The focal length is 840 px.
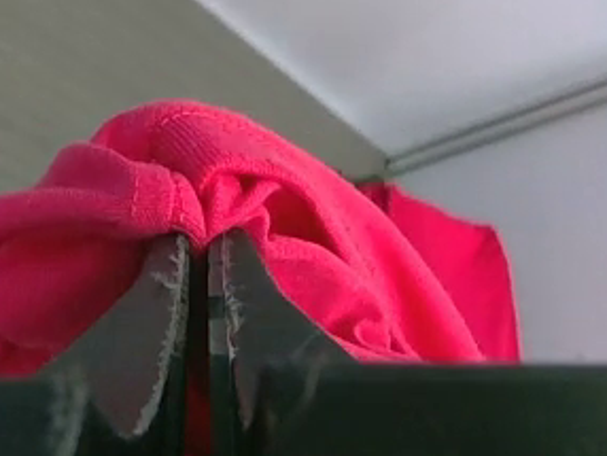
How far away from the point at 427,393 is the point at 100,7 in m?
0.752

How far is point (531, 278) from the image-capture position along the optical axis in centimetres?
104.7

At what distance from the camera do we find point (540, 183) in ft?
3.557

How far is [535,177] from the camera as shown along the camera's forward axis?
109.2cm

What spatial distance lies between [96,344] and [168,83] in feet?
2.378

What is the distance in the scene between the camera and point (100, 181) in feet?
0.442

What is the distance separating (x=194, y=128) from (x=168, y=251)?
25 millimetres

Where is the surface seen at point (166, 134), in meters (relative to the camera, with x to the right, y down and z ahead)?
(-0.023, -0.016, 0.138)

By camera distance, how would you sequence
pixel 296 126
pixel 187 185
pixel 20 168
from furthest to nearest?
pixel 296 126 → pixel 20 168 → pixel 187 185

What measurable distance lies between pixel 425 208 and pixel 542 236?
23.5 cm

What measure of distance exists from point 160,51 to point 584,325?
56.9 centimetres

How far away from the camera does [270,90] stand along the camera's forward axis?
949mm

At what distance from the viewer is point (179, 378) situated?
8.0cm

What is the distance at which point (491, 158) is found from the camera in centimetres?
114.0

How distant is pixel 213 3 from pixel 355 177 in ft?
1.007

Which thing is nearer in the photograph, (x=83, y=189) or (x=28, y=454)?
(x=28, y=454)

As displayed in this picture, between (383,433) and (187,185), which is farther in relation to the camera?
(187,185)

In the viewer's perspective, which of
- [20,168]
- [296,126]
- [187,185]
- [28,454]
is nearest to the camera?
[28,454]

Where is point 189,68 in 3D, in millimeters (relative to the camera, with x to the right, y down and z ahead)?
(-115, -161, 825)

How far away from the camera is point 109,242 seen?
137mm

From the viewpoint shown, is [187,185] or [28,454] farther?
[187,185]

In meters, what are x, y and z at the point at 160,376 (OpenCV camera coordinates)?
(-0.014, 0.014, 0.080)

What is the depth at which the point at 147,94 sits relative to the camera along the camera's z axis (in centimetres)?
75.5
